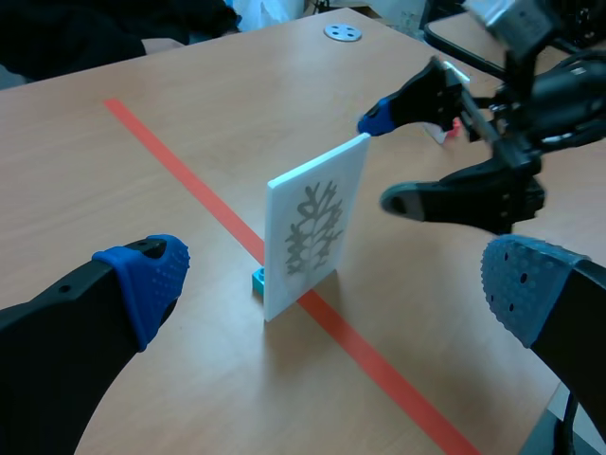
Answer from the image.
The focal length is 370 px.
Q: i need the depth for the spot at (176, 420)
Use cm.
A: 25.7
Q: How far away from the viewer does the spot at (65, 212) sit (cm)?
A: 35.4
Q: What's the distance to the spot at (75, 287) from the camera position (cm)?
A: 7.6
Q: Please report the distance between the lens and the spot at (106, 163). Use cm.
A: 39.9
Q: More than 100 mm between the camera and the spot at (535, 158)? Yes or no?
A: yes
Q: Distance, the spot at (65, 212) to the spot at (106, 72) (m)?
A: 0.254
